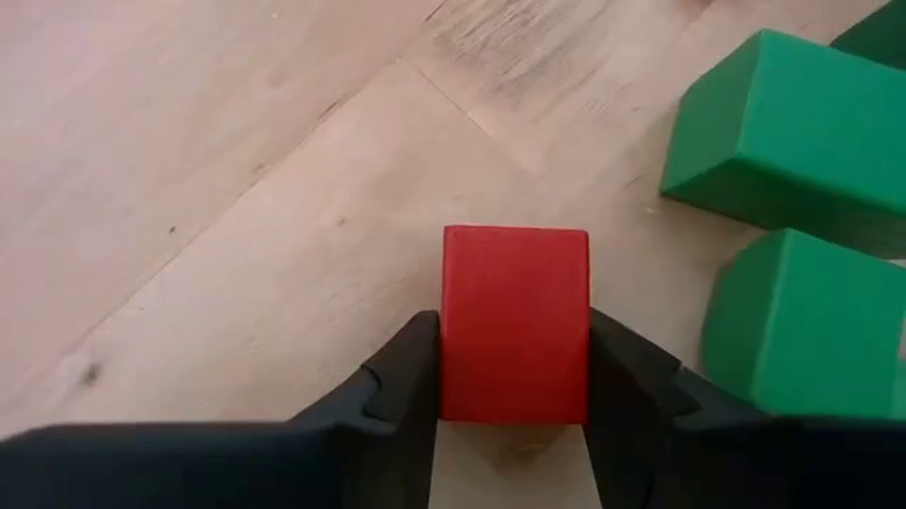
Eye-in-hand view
**Question:** the red cube at <514, 313>, width
Measure in metres.
**Answer:** 0.028 m

**Question:** How far is the red cube at <514, 313> from me, looking through this camera? Measure in metres.
**Answer:** 0.090 m

**Question:** Work out how far the red cube at <514, 313> is from the small green block at <787, 154>. Measure in metres.
**Answer:** 0.061 m

